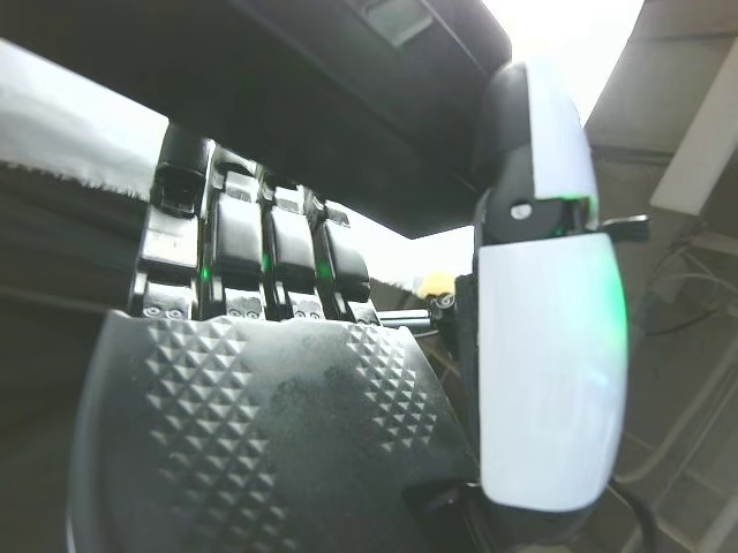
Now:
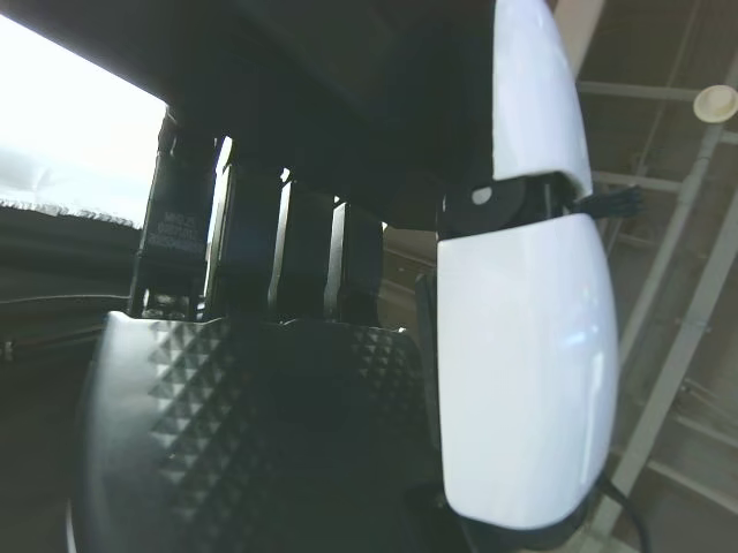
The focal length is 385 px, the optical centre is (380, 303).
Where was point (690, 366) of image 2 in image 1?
out of view
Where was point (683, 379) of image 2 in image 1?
out of view
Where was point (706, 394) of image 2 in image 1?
out of view
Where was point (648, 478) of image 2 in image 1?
out of view
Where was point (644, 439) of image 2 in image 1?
out of view
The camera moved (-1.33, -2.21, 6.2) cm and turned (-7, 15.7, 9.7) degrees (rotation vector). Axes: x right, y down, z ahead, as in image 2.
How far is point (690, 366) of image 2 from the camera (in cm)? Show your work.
In image 1: out of view, so can't triangulate
Depth ~ 191.1 cm
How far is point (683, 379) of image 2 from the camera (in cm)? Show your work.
In image 1: out of view, so can't triangulate
Depth ~ 190.7 cm
